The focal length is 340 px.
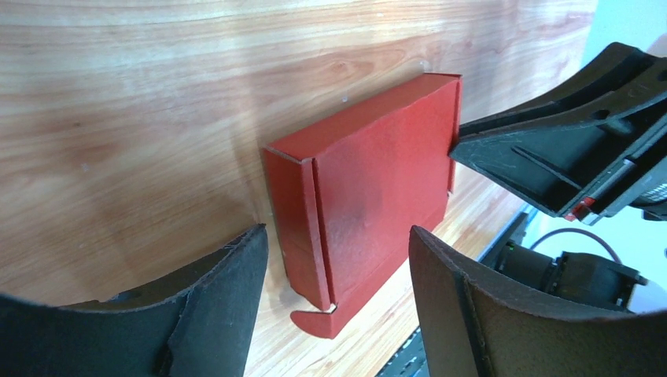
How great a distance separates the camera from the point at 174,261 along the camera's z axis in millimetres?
125

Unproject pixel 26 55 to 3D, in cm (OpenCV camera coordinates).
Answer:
(-7.5, -3.3, 8.1)

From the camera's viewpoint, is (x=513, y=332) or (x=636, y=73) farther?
(x=636, y=73)

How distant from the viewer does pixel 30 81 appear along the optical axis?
82mm

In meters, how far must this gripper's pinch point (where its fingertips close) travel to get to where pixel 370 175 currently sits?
0.029

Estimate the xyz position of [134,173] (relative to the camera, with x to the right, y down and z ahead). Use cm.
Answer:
(-6.5, -0.6, 10.6)

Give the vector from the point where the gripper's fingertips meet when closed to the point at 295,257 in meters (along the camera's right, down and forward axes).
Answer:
(-0.019, 0.013, 0.006)

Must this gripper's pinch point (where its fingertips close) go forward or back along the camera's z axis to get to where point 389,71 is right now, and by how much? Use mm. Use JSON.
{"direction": "forward", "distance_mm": 35}

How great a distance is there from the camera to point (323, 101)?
156mm

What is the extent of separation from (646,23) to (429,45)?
1.726 ft

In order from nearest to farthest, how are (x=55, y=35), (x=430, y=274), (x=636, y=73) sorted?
1. (x=55, y=35)
2. (x=430, y=274)
3. (x=636, y=73)

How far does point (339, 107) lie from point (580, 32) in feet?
1.632

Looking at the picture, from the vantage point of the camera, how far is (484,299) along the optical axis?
74mm

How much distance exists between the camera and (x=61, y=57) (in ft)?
0.280

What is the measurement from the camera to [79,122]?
9.2cm

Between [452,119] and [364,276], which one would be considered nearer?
[364,276]

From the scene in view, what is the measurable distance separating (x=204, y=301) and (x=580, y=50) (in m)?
0.624

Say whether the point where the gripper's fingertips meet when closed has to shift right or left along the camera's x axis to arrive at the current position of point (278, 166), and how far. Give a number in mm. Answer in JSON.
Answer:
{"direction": "left", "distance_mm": 22}

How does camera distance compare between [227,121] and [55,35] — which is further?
[227,121]

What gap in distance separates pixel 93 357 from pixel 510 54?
1.160ft

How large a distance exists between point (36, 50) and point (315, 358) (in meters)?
0.205

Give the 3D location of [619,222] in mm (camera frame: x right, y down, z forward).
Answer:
(530, 59, 637)

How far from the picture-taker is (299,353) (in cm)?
20.3

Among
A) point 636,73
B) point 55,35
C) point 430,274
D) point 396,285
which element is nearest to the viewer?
point 55,35

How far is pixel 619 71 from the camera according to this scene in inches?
7.84

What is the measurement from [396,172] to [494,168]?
0.084 m

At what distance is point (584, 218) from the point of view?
0.210 metres
